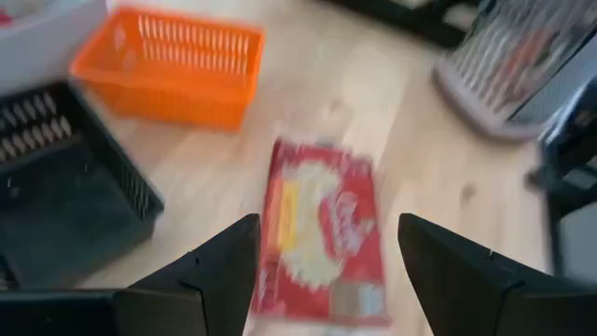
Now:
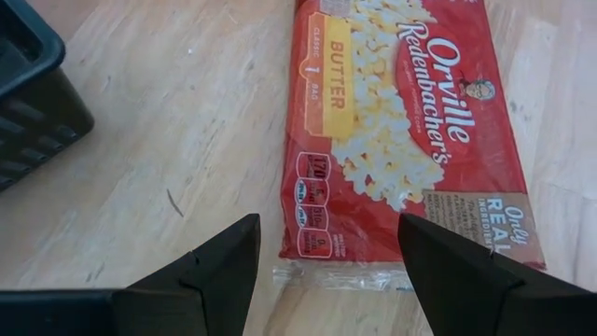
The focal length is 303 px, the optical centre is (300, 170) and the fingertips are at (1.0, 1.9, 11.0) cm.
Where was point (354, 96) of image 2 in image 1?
[295, 229]
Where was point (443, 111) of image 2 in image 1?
[343, 237]
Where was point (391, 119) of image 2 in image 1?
[315, 238]
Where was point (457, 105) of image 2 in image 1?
[351, 233]
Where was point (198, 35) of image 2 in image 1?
[212, 185]
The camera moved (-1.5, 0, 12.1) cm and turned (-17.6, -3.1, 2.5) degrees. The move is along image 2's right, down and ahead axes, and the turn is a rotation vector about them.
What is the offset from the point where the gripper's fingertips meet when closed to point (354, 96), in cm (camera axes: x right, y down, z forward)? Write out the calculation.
Match in image 1: (295, 229)
Lens distortion: small
With the camera's turn undone = (295, 229) rotated by (17.6, 3.1, -2.5) degrees = (312, 135)
Parallax in x = 312 − 354 = -42 px
Pixels from centre = 312 − 300 = 12 px
Depth = (focal length × move right − pixels from centre × move ahead) / parallax = (303 × (-1.5) − 12 × 12.1) / (-42) = (-454.5 − 145.2) / (-42) = -599.7 / (-42) = 14.3 cm
Right of the camera = (x − centre x) × depth / focal length = (354 − 300) × 14.3 / 303 = 2.5 cm
Down from the camera = (y − centre y) × depth / focal length = (96 − 170) × 14.3 / 303 = -3.5 cm
Offset = (right, down, depth) − fingertips = (2.5, -3.5, 14.3) − (1.0, 1.9, 11.0) = (1.5, -5.4, 3.3) cm
Is that point where the fingertips would close? no
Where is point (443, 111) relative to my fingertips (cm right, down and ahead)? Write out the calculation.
Match in image 1: (343, 237)
Lens distortion: small
With the camera's turn undone = (343, 237) rotated by (17.6, 3.1, -2.5) degrees = (360, 141)
Parallax in x = 360 − 443 = -83 px
Pixels from centre = 360 − 300 = 60 px
Depth = (focal length × move right − pixels from centre × move ahead) / parallax = (303 × (-1.5) − 60 × 12.1) / (-83) = (-454.5 − 726) / (-83) = -1180.5 / (-83) = 14.2 cm
Right of the camera = (x − centre x) × depth / focal length = (443 − 300) × 14.2 / 303 = 6.7 cm
Down from the camera = (y − centre y) × depth / focal length = (111 − 170) × 14.2 / 303 = -2.8 cm
Offset = (right, down, depth) − fingertips = (6.7, -2.8, 14.2) − (1.0, 1.9, 11.0) = (5.7, -4.7, 3.2) cm
Is that point where the fingertips would close? no
